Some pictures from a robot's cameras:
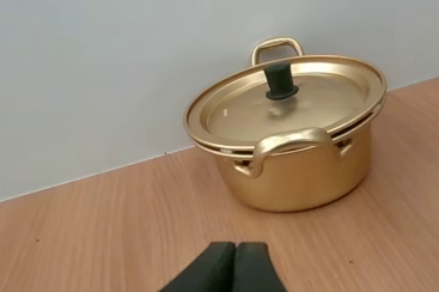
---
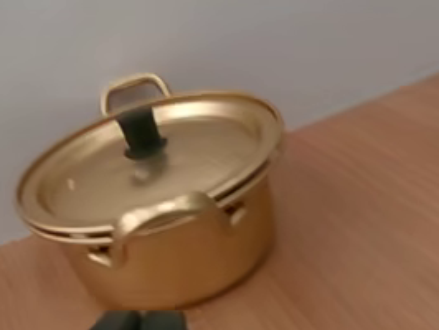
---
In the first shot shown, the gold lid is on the right.
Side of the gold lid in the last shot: left.
